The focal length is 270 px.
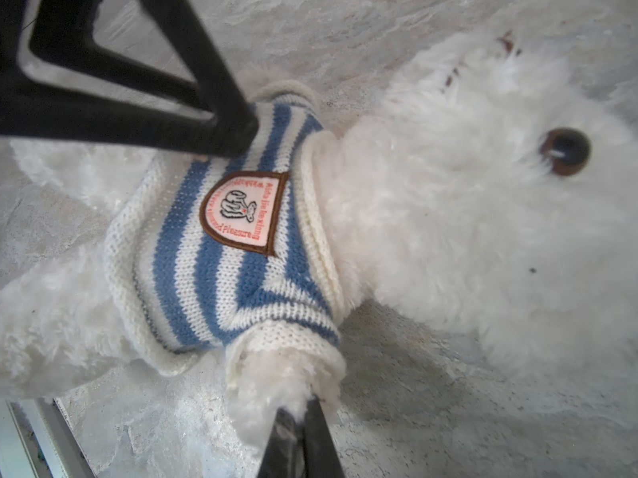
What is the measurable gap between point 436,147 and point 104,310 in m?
0.158

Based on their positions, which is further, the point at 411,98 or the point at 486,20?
the point at 486,20

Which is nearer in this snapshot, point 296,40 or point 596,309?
point 596,309

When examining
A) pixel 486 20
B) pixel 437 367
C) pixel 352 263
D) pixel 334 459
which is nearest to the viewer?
pixel 334 459

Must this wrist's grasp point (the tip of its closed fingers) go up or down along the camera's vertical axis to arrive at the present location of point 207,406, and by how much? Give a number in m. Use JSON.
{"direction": "down", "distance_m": 0.044}

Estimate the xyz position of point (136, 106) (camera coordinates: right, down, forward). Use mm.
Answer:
(-53, -36, 75)

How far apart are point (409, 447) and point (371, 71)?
281 millimetres

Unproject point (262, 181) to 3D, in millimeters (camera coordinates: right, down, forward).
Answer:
(-24, -22, 112)

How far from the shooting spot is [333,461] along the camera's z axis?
0.062 metres

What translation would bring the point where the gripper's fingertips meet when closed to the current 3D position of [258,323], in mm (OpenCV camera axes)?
(-11, -29, 1)

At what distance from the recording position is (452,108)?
0.100 meters

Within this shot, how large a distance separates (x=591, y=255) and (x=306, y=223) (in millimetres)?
93

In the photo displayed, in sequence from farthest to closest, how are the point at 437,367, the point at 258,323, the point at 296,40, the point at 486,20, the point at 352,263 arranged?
the point at 296,40
the point at 486,20
the point at 437,367
the point at 352,263
the point at 258,323

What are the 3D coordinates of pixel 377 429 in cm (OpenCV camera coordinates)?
(3.1, 9.6, 14.2)

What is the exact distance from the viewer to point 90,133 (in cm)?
6.8

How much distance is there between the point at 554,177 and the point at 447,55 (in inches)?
2.07

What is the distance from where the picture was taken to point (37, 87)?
0.061m

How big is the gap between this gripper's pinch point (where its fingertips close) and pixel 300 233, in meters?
0.060

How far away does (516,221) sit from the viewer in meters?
0.097

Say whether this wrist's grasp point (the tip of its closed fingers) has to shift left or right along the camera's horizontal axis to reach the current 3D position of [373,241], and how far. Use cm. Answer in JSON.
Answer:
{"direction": "right", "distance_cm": 3.1}

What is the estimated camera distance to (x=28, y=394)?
0.118 m

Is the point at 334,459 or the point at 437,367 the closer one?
the point at 334,459

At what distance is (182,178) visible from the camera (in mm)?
120

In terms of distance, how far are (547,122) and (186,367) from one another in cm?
17.2

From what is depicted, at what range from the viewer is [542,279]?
0.097m

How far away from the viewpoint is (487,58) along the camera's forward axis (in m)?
0.099

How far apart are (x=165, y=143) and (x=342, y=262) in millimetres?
75
